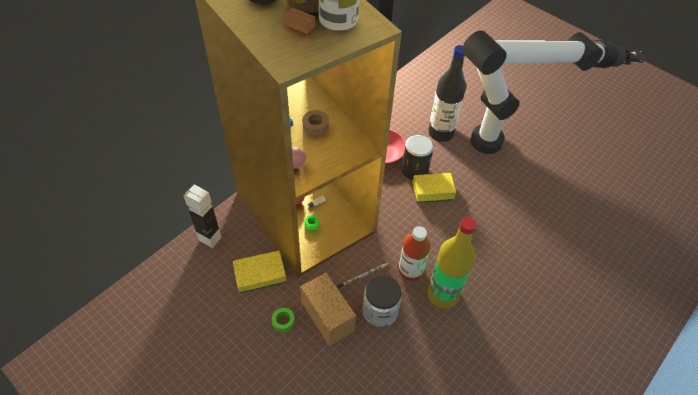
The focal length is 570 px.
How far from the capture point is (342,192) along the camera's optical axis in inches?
58.18

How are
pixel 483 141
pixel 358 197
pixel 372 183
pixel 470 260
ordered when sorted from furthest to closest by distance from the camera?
pixel 483 141
pixel 358 197
pixel 372 183
pixel 470 260

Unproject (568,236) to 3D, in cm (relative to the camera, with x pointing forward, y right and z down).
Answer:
(145.0, 56.1, 10.0)

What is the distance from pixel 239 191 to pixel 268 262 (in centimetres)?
23.0

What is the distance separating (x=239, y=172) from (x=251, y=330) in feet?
1.219

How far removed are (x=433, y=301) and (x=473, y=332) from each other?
112 millimetres

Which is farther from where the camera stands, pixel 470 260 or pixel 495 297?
pixel 495 297

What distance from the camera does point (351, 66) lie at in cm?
112.2

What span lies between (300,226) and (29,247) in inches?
64.50

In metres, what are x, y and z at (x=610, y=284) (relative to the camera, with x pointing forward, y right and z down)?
(1.371, 0.632, 0.210)

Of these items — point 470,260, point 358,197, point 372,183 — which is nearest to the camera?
point 470,260

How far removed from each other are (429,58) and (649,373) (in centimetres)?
110.4

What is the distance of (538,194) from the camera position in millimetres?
1527

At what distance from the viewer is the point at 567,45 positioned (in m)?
1.437

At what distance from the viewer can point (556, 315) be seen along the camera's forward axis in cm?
131.8

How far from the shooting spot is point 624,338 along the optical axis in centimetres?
128.9

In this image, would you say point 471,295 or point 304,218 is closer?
point 471,295

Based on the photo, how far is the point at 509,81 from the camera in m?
1.793

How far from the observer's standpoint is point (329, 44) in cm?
92.3

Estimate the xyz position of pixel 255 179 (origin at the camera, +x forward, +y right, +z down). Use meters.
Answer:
(1.263, -0.208, -0.039)

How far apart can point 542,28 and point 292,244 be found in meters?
1.267

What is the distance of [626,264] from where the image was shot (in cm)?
140.5
